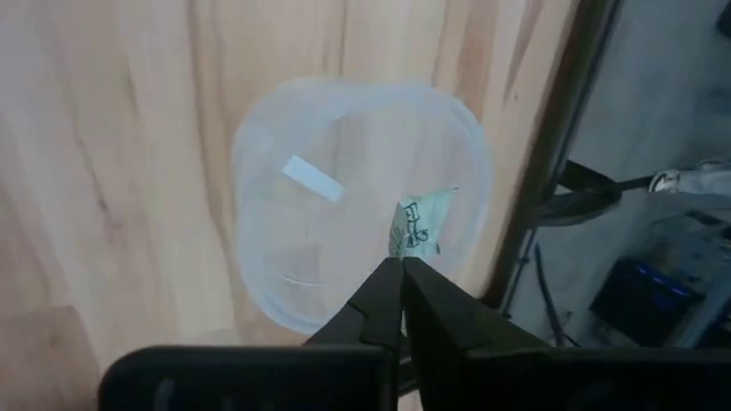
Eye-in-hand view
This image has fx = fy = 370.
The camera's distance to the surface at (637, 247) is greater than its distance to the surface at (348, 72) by 8.2 feet.
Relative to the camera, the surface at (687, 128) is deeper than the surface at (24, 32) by 7.2 feet.
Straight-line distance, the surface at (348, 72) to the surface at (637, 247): 10.6 feet.
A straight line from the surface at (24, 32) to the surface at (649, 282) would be 10.3 feet long.
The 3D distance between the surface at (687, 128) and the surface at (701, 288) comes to 3.5 feet.
